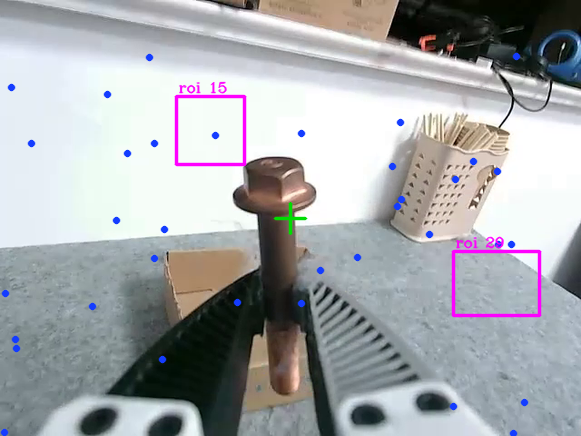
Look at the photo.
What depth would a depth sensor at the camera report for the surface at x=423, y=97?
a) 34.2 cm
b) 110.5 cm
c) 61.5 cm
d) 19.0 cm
c) 61.5 cm
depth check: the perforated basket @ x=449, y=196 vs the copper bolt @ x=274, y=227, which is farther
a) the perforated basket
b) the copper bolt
a) the perforated basket
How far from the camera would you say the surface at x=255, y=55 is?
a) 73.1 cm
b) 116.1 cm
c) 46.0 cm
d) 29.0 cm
c) 46.0 cm
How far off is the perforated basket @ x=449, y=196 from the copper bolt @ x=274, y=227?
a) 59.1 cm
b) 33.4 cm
a) 59.1 cm
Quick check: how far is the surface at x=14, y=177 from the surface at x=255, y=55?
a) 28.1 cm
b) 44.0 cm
a) 28.1 cm
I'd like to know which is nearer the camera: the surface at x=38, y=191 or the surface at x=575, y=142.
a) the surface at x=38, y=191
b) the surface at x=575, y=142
a) the surface at x=38, y=191
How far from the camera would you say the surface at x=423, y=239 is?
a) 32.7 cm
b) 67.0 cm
b) 67.0 cm
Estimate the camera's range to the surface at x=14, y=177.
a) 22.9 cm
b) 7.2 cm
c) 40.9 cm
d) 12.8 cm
c) 40.9 cm
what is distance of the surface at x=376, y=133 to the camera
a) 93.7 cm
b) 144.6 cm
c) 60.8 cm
c) 60.8 cm
